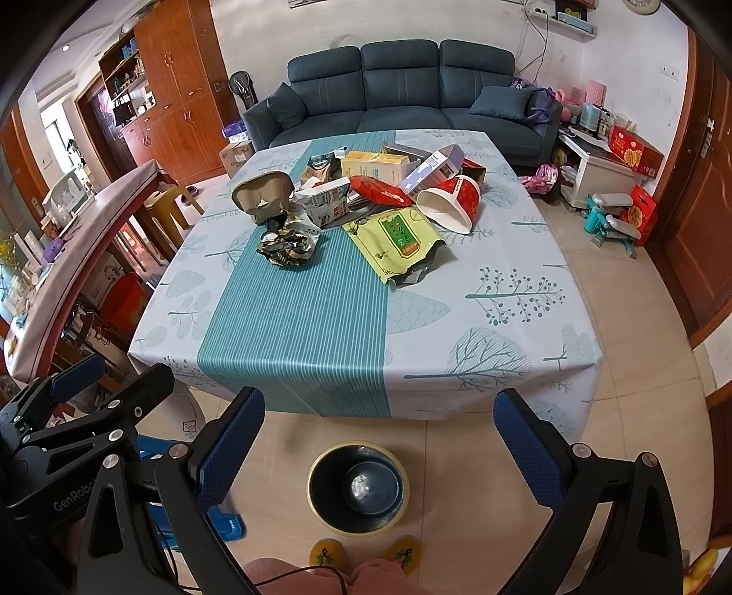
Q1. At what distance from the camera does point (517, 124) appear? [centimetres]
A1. 134.8 cm

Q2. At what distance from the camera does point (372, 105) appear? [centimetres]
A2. 178.9 cm

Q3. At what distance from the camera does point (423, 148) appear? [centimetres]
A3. 54.3 cm

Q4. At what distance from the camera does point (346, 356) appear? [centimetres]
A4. 27.9 cm

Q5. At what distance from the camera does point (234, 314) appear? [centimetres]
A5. 32.4 cm

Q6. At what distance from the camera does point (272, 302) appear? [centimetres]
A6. 32.8 cm

